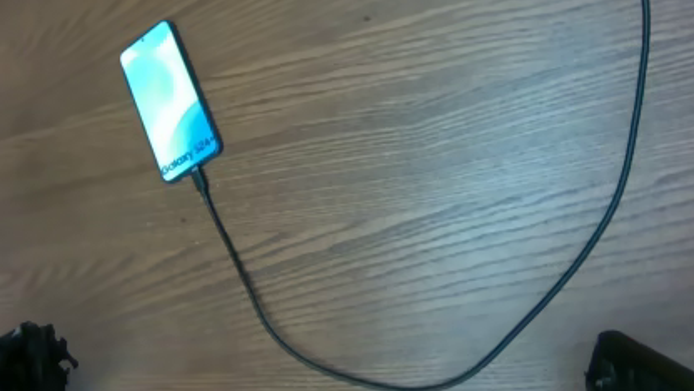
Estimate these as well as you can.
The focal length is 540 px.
distance from camera to the point at 221,131 - 21 inches.
the point at 5,87 distance to camera - 25 inches.
the point at 201,72 depth estimate - 21 inches.
closest to lens, the point at 0,25 or the point at 242,328 - The point at 242,328.
the point at 249,249 depth estimate - 20 inches.
the point at 356,60 depth from viewpoint - 19 inches.
the point at 356,60 ↔ the point at 242,328 distance - 10 inches.
